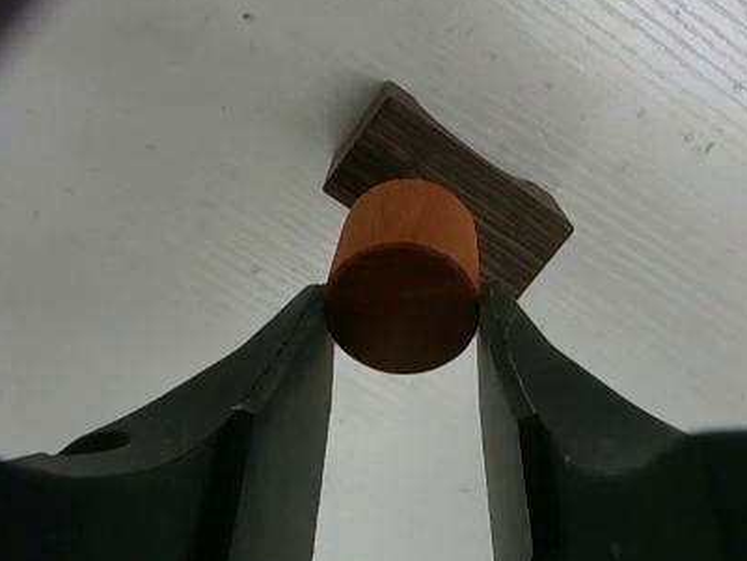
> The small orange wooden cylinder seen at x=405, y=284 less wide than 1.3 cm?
no
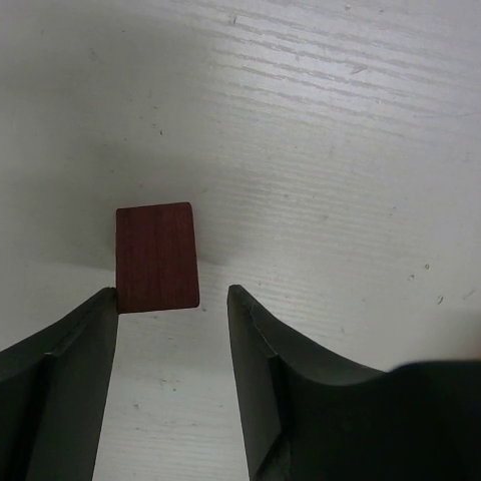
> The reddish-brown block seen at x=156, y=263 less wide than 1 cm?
no
